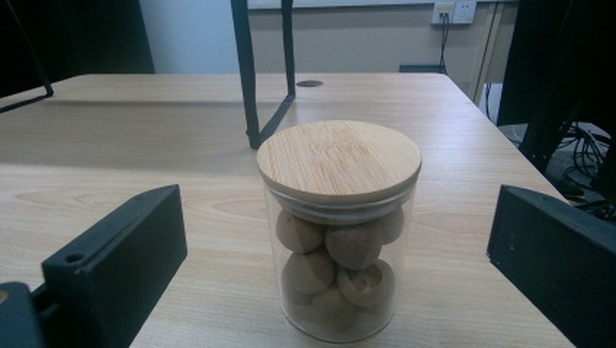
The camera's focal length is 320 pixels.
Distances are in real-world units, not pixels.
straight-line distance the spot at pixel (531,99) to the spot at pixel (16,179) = 161.2 cm
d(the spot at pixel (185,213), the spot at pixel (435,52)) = 156.9 cm
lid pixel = (337,161)
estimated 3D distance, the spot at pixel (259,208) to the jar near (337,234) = 12.2 cm
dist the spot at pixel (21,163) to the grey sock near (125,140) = Not in frame
